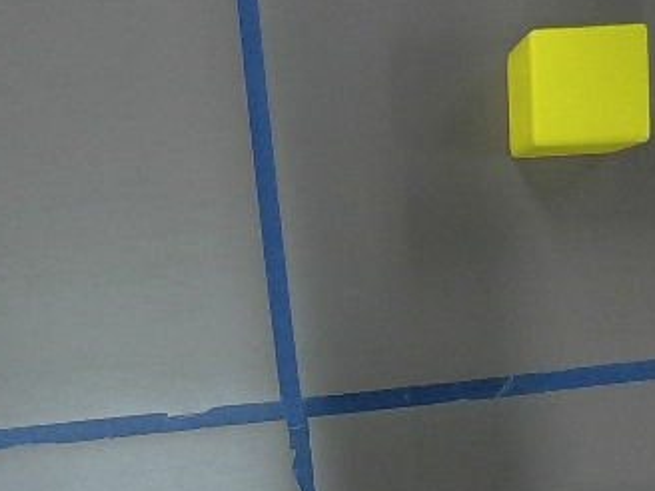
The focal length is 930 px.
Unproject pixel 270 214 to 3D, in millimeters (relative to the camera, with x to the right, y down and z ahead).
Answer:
(-28, -15, 450)

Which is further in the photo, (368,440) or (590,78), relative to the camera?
(368,440)

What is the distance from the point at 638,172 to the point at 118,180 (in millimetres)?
248

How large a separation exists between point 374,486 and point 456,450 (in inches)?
1.72

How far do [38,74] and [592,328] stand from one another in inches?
11.55

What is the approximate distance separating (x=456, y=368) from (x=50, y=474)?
0.207m

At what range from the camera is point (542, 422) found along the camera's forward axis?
452 millimetres

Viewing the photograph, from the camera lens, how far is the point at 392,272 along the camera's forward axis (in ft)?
1.480

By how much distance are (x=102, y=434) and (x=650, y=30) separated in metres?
0.326

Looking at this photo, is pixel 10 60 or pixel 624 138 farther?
pixel 10 60

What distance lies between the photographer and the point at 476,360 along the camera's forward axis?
0.452 metres

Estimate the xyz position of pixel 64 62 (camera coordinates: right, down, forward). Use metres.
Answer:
(-0.127, -0.088, 0.447)

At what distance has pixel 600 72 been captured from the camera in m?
0.404

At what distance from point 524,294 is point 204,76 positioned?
18.6 centimetres

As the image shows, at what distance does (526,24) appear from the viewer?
0.453 metres

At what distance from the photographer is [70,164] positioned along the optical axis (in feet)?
1.467

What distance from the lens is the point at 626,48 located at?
40.4 centimetres

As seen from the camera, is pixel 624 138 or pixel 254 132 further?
pixel 254 132

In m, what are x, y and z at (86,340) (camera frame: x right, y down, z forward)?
(-0.118, 0.047, 0.447)

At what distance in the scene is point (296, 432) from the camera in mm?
449

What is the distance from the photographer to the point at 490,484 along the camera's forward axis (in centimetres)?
45.2
